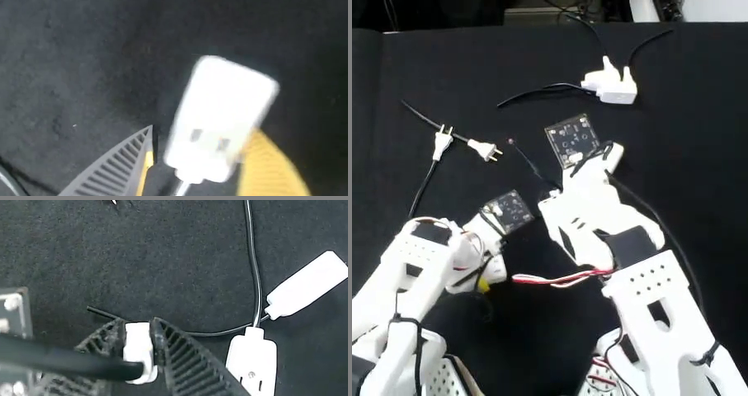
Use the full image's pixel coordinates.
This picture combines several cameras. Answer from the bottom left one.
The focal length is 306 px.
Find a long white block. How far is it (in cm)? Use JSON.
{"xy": [308, 284], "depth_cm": 19.8}
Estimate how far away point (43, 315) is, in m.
0.22
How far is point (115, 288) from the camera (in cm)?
22.7
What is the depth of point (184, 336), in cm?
11.7
